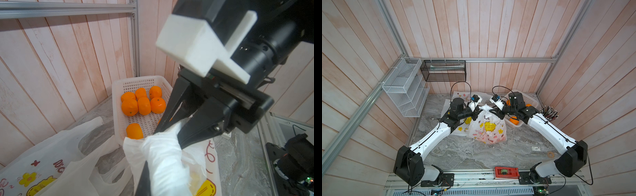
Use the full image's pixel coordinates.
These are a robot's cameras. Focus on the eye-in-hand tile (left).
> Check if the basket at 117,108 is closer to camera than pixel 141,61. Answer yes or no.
Yes
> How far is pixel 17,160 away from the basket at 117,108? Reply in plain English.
Around 32.3 cm, point to point.
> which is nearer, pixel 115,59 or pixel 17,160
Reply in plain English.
Pixel 17,160, by the look of it.
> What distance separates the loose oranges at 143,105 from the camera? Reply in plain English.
I'd say 48.8 cm.
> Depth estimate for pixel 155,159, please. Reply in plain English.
8.8 cm, roughly.
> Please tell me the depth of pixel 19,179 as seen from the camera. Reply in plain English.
Estimated at 29.3 cm.
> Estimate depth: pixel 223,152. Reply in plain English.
Estimated at 42.7 cm.
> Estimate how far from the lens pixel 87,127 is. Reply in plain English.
Looks like 44.8 cm.
